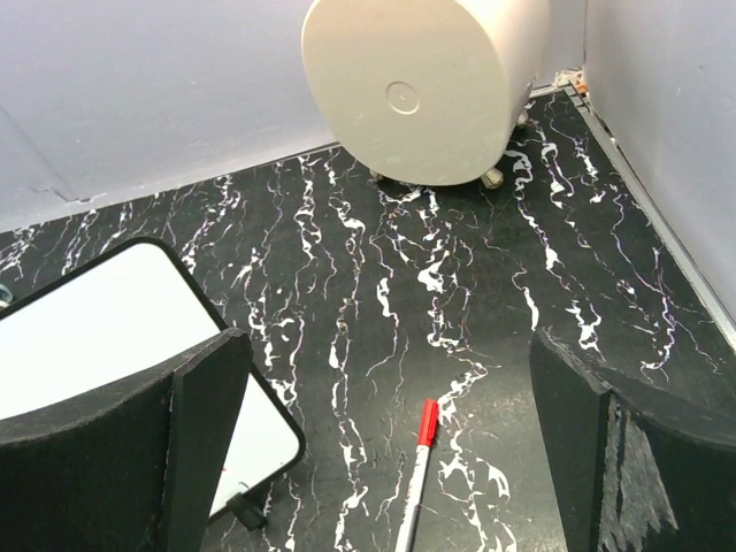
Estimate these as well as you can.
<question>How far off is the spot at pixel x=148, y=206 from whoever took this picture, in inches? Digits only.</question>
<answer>29.9</answer>
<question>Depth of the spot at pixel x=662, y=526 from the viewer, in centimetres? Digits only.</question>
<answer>6.9</answer>
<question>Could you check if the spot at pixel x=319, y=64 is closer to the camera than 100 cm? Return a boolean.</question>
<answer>True</answer>
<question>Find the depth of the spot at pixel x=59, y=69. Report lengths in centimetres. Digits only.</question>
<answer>67.5</answer>
